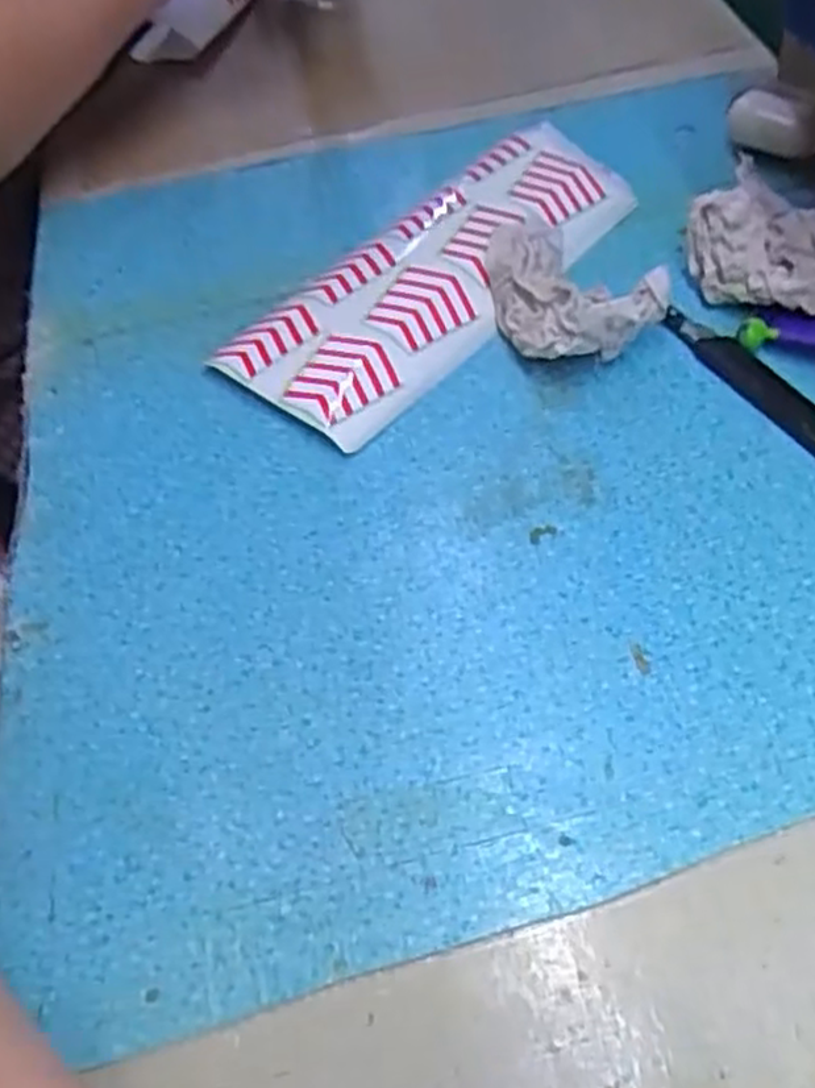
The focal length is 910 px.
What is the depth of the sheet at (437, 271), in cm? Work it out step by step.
Opposite edges: (279, 409), (594, 159)
Actual size ~ 19.5 cm
Apparent size = sqrt((594 - 279)**2 + (409 - 159)**2) = 402 px
Distance from the camera = focal length * actual size / apparent size = 910 * 19.5 / 402 = 44.1 cm
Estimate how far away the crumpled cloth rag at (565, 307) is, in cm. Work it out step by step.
Opposite edges: (489, 288), (671, 288)
Actual size ~ 8.4 cm
Apparent size = 671 - 489 = 182 px
Distance from the camera = focal length * actual size / apparent size = 910 * 8.4 / 182 = 42.0 cm
